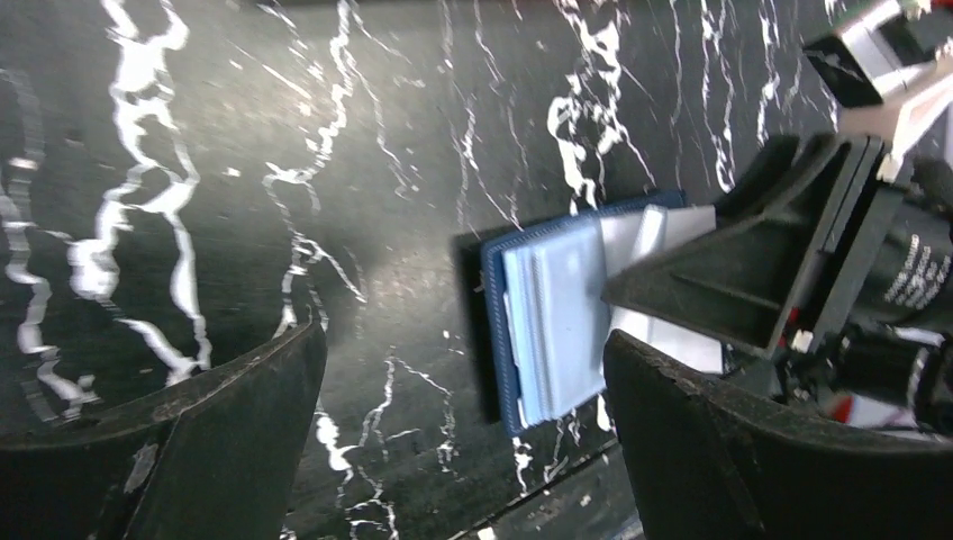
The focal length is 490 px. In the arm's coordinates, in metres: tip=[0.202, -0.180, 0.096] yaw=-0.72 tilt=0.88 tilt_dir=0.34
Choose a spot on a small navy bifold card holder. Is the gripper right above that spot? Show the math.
Small navy bifold card holder: at (544, 261)
Going straight down, the gripper lands at: (369, 292)
Error right in the image ~ 0.081 m
Error up in the image ~ 0.011 m
Image right, in the arm's axes = (cos(yaw), sin(yaw)) = (cos(-0.72), sin(-0.72)) = (0.752, -0.659)
Image up, in the arm's axes = (-sin(yaw), cos(yaw)) = (0.659, 0.752)
Move = error right * image right + error up * image up = 0.081 * (0.752, -0.659) + 0.011 * (0.659, 0.752) = (0.068, -0.045) m
Goal = tip + move = (0.202, -0.180) + (0.068, -0.045) = (0.270, -0.225) m
Distance to move = sqrt(0.068**2 + (-0.045)**2) = 0.082 m
Lined up (within 0.02 m)? 0.082 >= 0.02, so no
